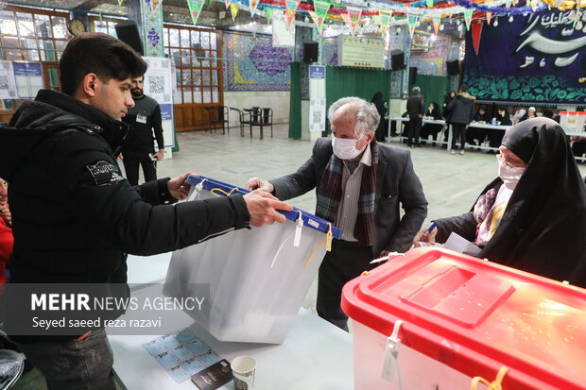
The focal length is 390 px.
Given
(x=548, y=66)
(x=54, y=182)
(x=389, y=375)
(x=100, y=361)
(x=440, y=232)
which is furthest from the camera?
(x=548, y=66)

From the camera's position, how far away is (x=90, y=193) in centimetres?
85

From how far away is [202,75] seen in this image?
479 inches

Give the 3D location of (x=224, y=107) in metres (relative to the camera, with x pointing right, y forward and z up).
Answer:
(-2.17, 12.26, 2.78)

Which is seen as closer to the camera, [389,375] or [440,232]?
[389,375]

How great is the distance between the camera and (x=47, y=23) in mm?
8875

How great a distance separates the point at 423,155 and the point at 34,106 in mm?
8569

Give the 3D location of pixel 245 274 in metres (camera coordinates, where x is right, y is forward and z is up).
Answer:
(-0.14, 1.11, -0.23)

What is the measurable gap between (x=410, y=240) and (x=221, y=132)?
10.8 meters

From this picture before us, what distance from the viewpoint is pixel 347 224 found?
180 centimetres

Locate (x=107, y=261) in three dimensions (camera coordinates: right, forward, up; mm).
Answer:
(-488, 1019, -174)

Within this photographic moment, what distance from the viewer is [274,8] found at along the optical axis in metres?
8.70

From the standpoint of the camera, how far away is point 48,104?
0.94 m

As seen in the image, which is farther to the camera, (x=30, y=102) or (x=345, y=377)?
(x=345, y=377)

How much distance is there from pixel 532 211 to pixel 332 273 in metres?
0.92

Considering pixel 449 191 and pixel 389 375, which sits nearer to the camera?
pixel 389 375

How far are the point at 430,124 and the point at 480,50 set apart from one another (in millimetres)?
5002

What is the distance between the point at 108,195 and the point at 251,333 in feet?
2.01

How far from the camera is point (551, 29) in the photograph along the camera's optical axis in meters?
11.5

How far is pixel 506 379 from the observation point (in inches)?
23.4

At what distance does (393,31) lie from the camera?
12094 mm

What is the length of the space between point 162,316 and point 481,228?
135 cm

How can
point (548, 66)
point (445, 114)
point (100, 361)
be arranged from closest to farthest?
point (100, 361), point (445, 114), point (548, 66)
